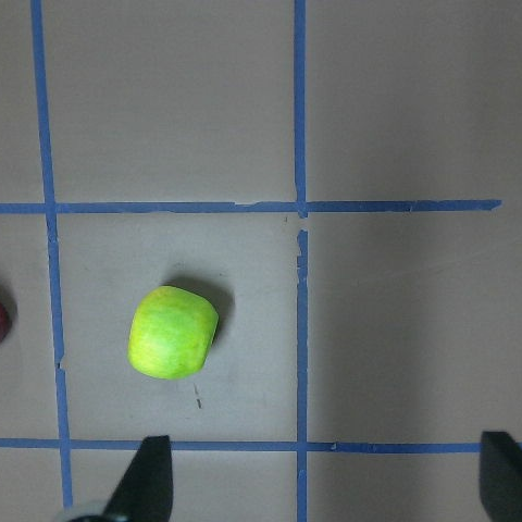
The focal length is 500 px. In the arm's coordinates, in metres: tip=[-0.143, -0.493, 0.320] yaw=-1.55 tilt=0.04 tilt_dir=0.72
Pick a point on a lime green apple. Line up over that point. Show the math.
Lime green apple: pixel (172, 331)
Where the gripper would land: (308, 295)
Gap right in the picture ≈ -0.112 m
Gap up in the picture ≈ -0.017 m
Picture right, in the arm's axes = (cos(yaw), sin(yaw)) = (cos(-1.55), sin(-1.55)) = (0.021, -1.000)
Picture up, in the arm's axes = (-sin(yaw), cos(yaw)) = (1.000, 0.021)
Move = gap right × picture right + gap up × picture up = -0.112 × (0.021, -1.000) + (-0.017) × (1.000, 0.021) = (-0.019, 0.112) m
New position = tip + move = (-0.143, -0.493) + (-0.019, 0.112) = (-0.162, -0.381) m
Distance to move = √((-0.019)² + 0.112²) = 0.114 m
Lined up to begin with (within 0.02 m)? 0.114 ≥ 0.02, so no
